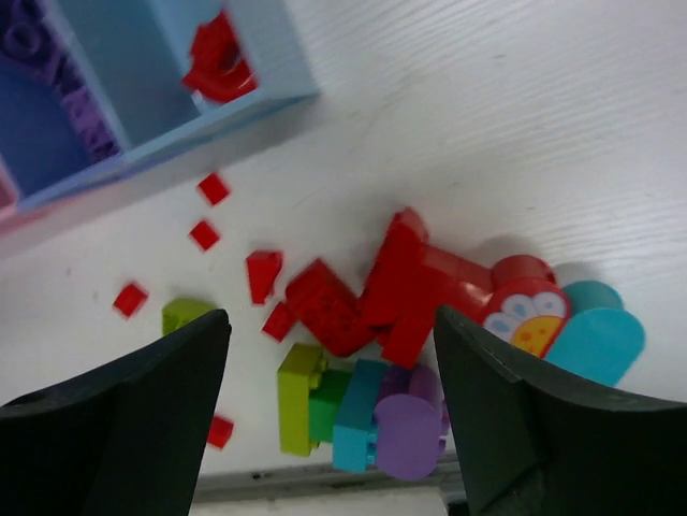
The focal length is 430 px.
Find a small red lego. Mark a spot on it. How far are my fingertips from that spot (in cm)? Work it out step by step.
Where the fingertips would meet: pixel (330, 316), depth ≈ 14.9 cm
Small red lego: pixel (263, 263), depth ≈ 26.1 cm
Forward = object depth − fingertip depth = 26.1 − 14.9 = 11.2 cm
Right of the fingertips ≈ -4.5 cm
Down from the fingertips ≈ -1.8 cm
Total distance = √(forward² + right² + down²) = √(11.2² + (-4.5)² + (-1.8)²) = 12.2 cm
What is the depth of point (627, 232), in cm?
21.6
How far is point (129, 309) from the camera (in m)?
0.31
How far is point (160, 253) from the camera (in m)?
0.29
